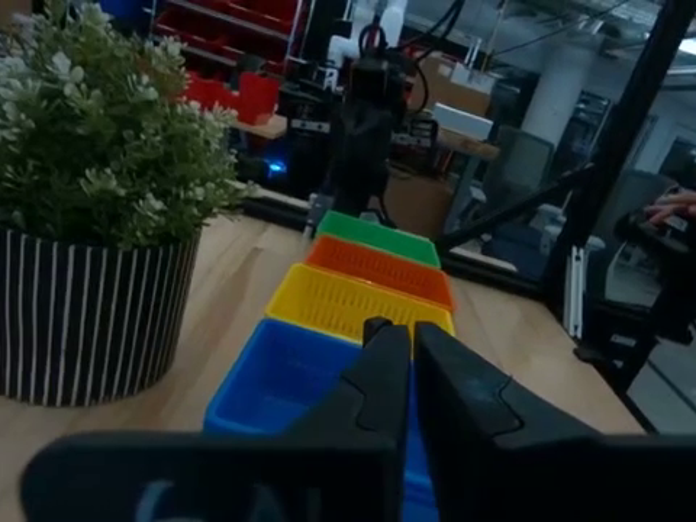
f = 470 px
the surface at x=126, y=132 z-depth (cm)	26.8
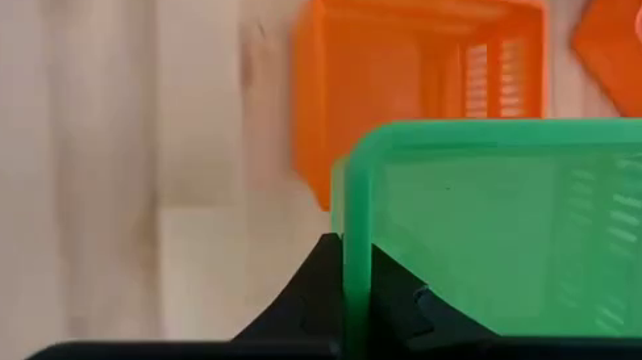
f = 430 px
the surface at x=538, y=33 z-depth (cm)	25.4
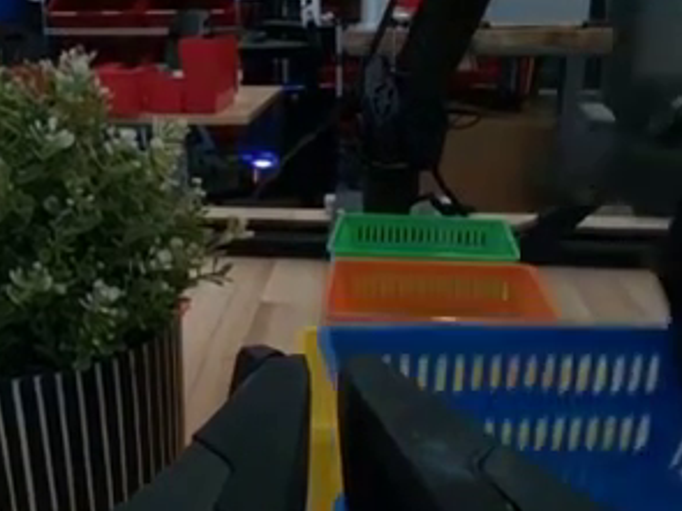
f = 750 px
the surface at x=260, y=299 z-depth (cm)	67.2
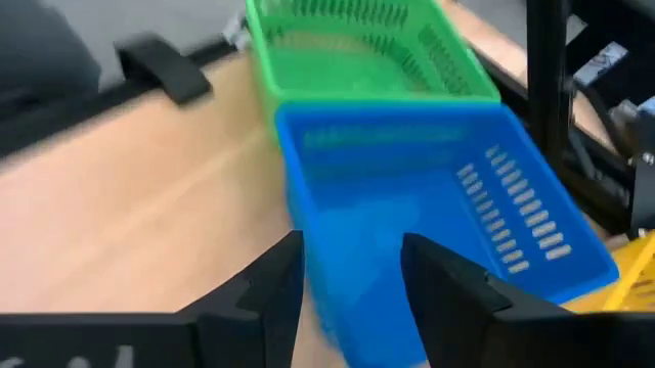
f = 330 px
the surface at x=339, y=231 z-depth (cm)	18.9
